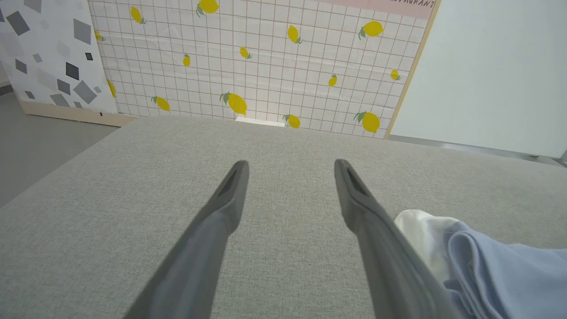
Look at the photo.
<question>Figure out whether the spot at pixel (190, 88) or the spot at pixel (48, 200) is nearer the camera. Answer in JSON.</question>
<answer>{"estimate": "spot at pixel (48, 200)"}</answer>
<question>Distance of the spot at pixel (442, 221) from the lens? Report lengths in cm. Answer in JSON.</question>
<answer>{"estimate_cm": 21}</answer>
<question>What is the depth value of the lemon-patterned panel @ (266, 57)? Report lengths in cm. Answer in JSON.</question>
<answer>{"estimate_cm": 84}</answer>
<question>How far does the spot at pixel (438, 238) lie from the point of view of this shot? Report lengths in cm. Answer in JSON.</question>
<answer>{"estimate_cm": 21}</answer>
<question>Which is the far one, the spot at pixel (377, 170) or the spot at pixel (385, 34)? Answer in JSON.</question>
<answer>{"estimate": "spot at pixel (385, 34)"}</answer>
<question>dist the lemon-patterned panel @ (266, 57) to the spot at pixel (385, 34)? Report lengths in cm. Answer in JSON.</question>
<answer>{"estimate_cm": 45}</answer>
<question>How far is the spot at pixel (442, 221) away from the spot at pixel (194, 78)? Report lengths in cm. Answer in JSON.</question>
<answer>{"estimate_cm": 95}</answer>
